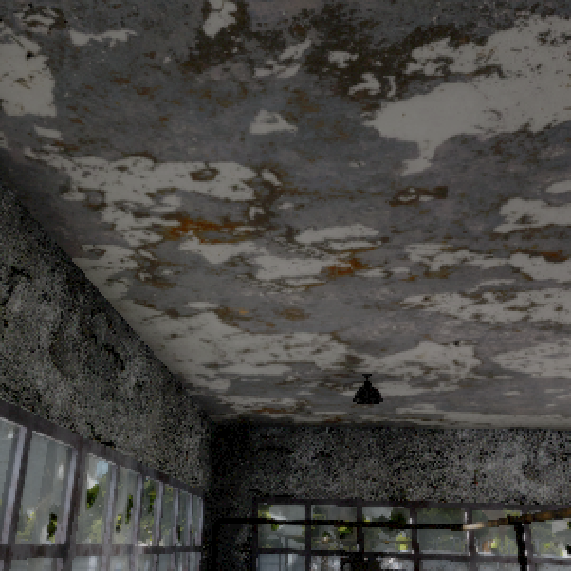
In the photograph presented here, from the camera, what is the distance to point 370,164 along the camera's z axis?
5063 mm

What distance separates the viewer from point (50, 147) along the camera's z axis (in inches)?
190

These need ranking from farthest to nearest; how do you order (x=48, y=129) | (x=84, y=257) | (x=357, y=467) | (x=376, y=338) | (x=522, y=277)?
1. (x=357, y=467)
2. (x=376, y=338)
3. (x=522, y=277)
4. (x=84, y=257)
5. (x=48, y=129)

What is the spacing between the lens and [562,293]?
7.50 metres

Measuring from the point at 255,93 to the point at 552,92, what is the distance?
2.03 m

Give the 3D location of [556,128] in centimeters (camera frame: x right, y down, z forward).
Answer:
(198, -115, 465)

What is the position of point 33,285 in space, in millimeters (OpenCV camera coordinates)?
(-2479, 9, 5800)

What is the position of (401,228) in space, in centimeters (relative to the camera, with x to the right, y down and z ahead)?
(112, -54, 606)

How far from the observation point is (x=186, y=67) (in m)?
4.05

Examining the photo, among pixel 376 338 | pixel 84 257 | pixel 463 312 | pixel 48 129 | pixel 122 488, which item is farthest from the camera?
pixel 122 488

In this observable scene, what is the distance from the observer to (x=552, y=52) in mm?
3969

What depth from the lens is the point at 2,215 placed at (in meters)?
5.26

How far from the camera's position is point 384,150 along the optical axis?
16.1 ft

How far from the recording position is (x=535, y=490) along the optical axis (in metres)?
15.0

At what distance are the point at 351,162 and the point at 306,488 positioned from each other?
11.9 meters

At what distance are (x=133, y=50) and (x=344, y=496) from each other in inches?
526

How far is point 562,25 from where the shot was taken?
3.78m

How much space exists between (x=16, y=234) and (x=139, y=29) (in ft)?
8.56

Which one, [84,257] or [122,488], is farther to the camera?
[122,488]

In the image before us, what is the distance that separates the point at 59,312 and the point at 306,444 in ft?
34.5

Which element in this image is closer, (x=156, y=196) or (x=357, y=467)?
(x=156, y=196)

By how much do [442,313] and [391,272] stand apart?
157cm
